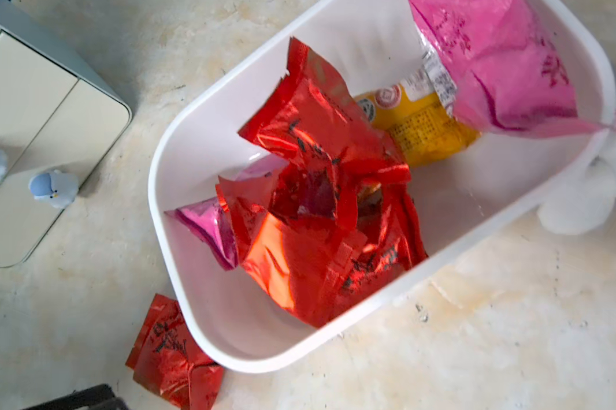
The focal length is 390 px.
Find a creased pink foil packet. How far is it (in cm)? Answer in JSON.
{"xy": [204, 219], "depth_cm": 22.9}
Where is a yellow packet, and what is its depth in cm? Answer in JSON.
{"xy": [404, 111], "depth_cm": 21.6}
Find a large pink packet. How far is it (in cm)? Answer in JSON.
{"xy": [485, 34], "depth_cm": 18.4}
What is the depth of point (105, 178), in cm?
34.6
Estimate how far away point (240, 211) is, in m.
0.215
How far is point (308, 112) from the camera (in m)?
0.181
